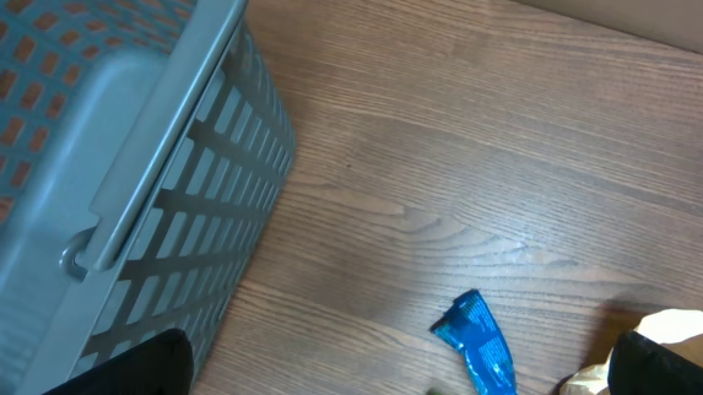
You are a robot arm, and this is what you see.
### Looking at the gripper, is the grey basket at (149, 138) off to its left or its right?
Left.

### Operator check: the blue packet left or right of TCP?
Right.

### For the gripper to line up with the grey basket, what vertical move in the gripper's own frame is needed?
33 mm up.

